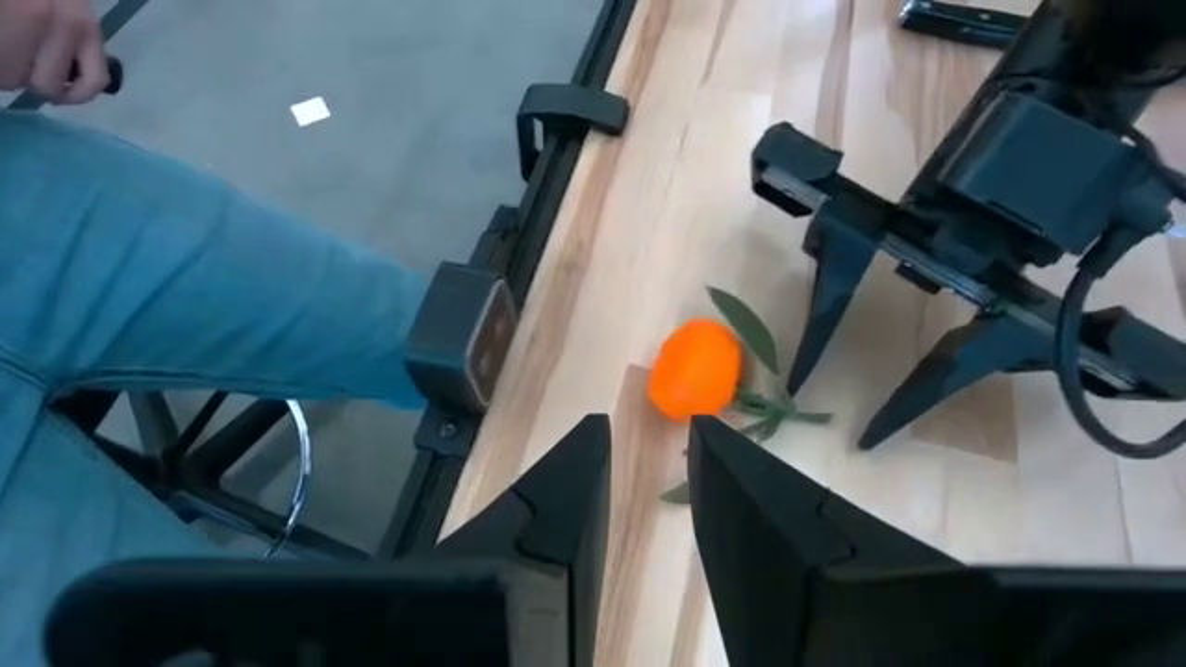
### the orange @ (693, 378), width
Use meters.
Approximately 0.033 meters.

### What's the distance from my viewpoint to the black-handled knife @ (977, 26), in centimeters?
Maybe 38.3 centimeters.

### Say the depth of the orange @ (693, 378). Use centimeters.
I'd say 23.8 centimeters.

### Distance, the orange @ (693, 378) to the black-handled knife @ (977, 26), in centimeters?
Around 33.3 centimeters.

